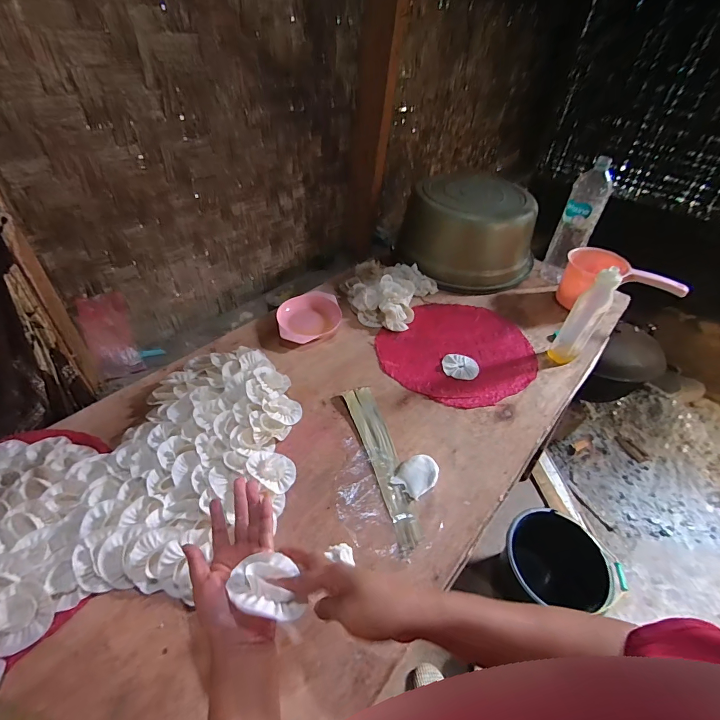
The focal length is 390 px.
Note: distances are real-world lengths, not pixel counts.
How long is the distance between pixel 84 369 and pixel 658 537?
80.01 inches

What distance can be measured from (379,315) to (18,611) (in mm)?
779

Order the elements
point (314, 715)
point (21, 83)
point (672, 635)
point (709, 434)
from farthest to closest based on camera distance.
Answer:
point (709, 434) → point (21, 83) → point (314, 715) → point (672, 635)

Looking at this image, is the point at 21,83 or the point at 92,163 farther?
the point at 92,163

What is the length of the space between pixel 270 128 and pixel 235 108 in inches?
4.08

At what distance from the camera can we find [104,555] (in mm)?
499

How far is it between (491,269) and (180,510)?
36.05 inches

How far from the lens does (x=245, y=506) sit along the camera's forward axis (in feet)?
1.459

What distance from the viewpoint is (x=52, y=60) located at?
56.9 cm

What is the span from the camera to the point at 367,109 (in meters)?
0.999

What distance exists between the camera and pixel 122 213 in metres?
0.753

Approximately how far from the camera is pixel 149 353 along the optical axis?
91.2 centimetres

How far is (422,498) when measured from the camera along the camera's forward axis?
0.608m

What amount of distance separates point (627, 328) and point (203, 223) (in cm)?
181.8

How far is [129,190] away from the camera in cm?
73.6

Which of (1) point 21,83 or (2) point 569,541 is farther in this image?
(2) point 569,541

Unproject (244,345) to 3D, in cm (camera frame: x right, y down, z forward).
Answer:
(-25.6, -3.2, 85.2)

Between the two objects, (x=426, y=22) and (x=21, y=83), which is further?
(x=426, y=22)

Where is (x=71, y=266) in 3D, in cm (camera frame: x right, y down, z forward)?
(-55.2, -17.9, 73.7)

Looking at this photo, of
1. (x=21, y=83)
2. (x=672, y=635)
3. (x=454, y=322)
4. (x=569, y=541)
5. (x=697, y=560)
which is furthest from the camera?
(x=697, y=560)

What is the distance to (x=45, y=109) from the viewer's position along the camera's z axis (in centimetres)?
59.3

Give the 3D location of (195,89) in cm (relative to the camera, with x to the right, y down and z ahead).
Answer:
(-31.1, -51.2, 73.0)

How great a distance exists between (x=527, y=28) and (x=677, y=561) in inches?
83.82
